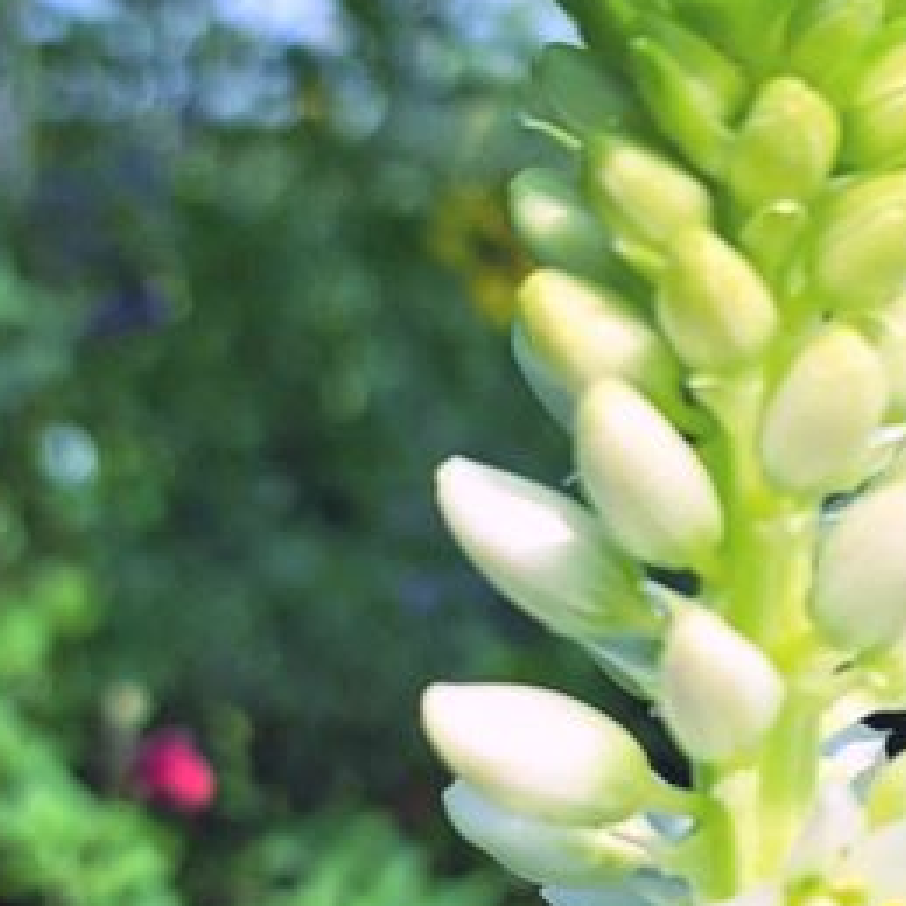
What's the minimum gripper opening that fits around the white bud tinged green at (536, 750) in centimeters?

approx. 0.8 cm

Quick one: depth of the white bud tinged green at (536, 750) in centimeters?

approx. 19.5 cm

Longest visible extent of the white bud tinged green at (536, 750) in centimeters?

approx. 1.5 cm

